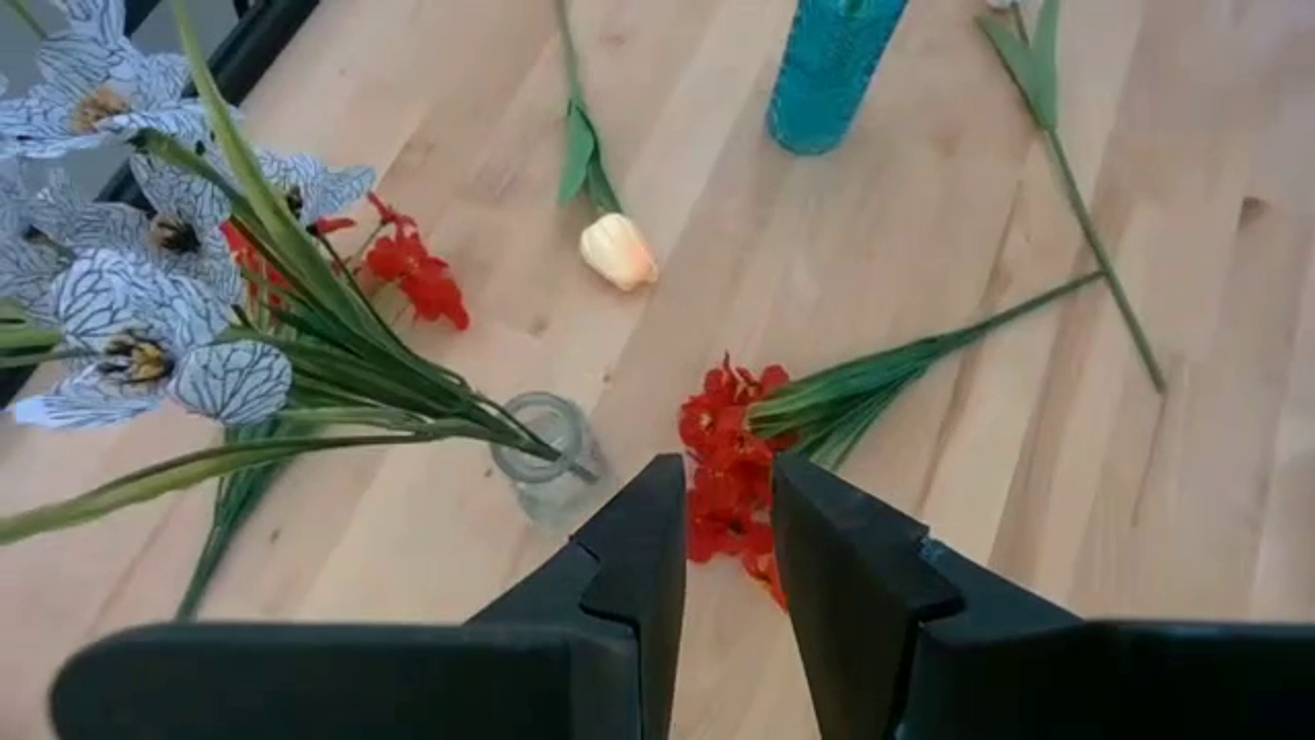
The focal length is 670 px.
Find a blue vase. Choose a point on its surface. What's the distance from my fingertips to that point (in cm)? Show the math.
Where the fingertips would meet: pixel (724, 492), depth ≈ 11.0 cm
Blue vase: pixel (843, 52), depth ≈ 35.2 cm
Forward = object depth - fingertip depth = 35.2 - 11.0 = 24.2 cm
Right of the fingertips ≈ 8.6 cm
Down from the fingertips ≈ -19.1 cm
Distance = √(forward² + right² + down²) = √(24.2² + 8.6² + (-19.1)²) = 32.0 cm
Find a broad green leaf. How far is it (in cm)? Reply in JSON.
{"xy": [582, 142], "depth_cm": 41.8}
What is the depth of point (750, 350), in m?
0.40
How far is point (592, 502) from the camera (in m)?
0.37
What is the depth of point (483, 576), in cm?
35.5
